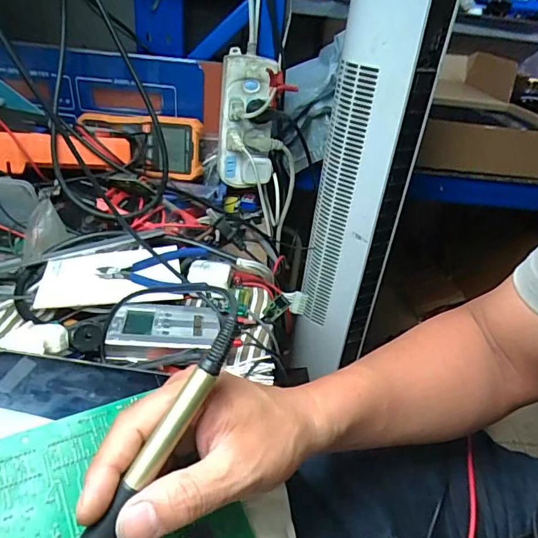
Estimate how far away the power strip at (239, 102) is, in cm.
64.8
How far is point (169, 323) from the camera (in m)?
0.435
